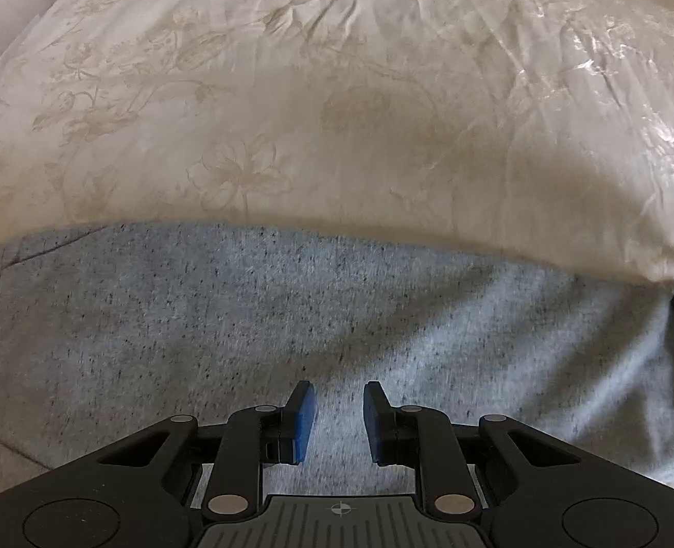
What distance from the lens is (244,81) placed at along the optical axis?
30.0 centimetres

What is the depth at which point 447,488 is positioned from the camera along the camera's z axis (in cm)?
6.2

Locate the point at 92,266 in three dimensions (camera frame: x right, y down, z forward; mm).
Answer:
(-167, -8, 227)

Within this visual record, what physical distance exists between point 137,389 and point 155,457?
15.8 cm

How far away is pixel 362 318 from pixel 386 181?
100 millimetres

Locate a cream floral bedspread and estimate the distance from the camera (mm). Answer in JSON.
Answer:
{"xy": [343, 87], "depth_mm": 289}

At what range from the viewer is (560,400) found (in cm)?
19.1

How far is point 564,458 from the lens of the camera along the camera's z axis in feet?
0.225

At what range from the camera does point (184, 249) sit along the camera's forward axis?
0.754 ft

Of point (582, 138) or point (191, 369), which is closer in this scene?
point (191, 369)

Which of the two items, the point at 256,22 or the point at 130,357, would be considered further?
the point at 256,22

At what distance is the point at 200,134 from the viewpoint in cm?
28.4

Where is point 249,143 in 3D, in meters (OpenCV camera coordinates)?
(-0.066, -0.100, 0.277)

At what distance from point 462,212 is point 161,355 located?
0.211 meters

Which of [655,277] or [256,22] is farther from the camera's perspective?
[256,22]

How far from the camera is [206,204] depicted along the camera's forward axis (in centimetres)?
26.1

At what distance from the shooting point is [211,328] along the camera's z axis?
0.215 meters

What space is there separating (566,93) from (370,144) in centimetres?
20.1
